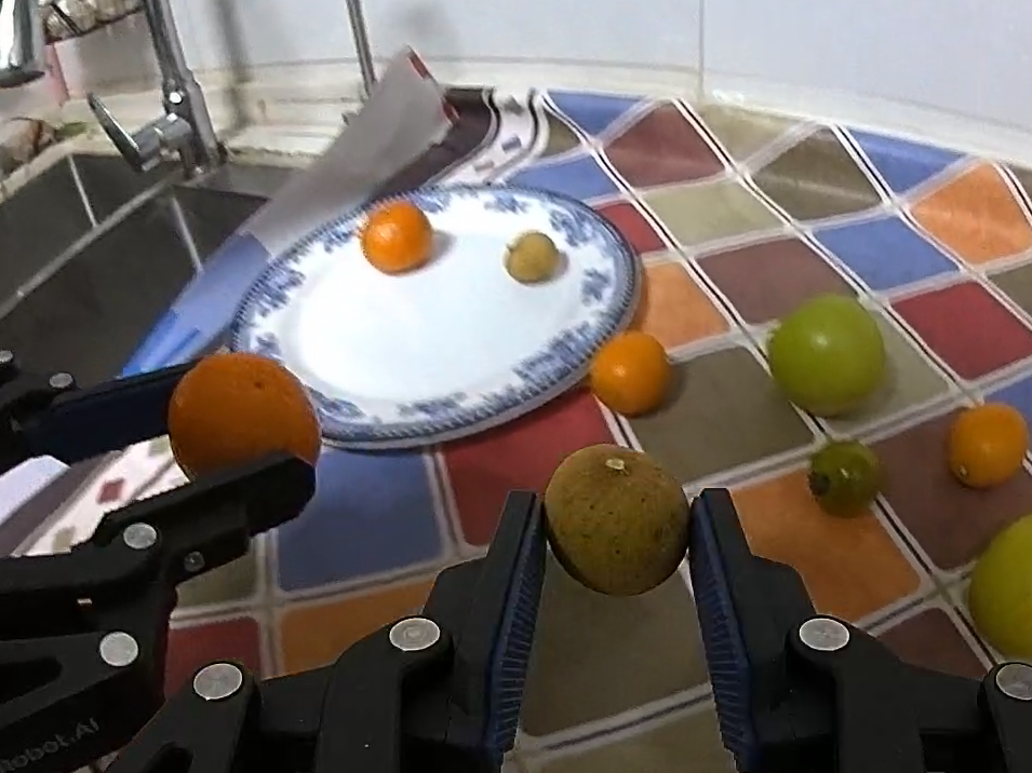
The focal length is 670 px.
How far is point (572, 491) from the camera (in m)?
0.12
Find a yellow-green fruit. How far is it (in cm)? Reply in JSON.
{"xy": [616, 510], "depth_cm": 11.2}
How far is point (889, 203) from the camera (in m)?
0.41
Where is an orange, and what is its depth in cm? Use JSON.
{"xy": [238, 407], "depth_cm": 14.2}
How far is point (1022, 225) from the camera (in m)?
0.37
